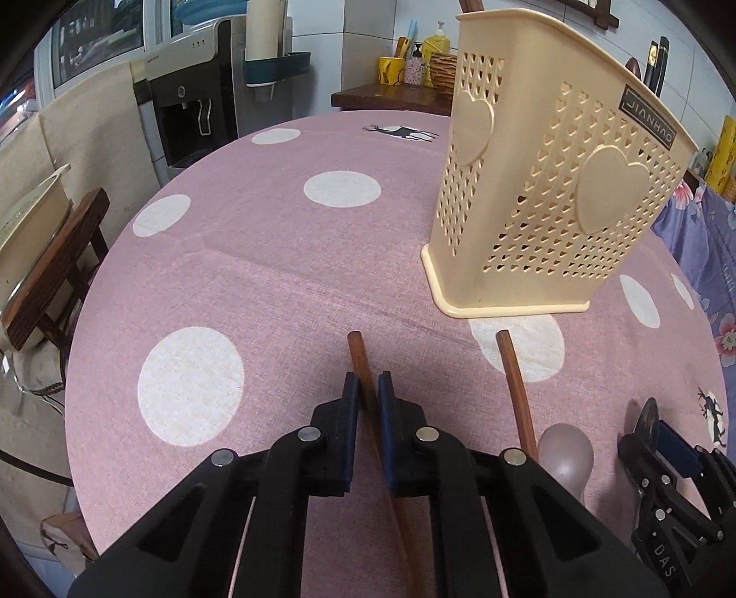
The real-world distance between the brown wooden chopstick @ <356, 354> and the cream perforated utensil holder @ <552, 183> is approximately 12 centimeters.
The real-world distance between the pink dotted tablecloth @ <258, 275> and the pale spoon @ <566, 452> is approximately 21 centimeters.
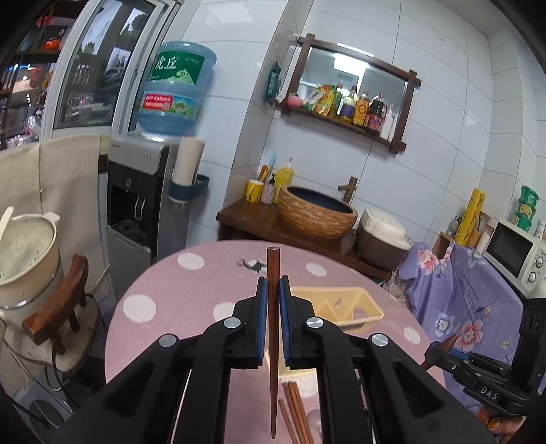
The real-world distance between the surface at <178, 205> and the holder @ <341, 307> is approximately 67 centimeters.
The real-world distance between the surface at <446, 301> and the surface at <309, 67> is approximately 149 centimeters.
